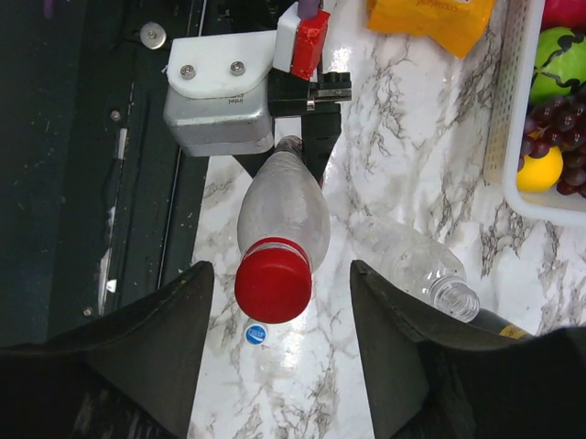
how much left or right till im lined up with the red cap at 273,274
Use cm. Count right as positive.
-0.3
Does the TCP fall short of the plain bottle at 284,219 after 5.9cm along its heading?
no
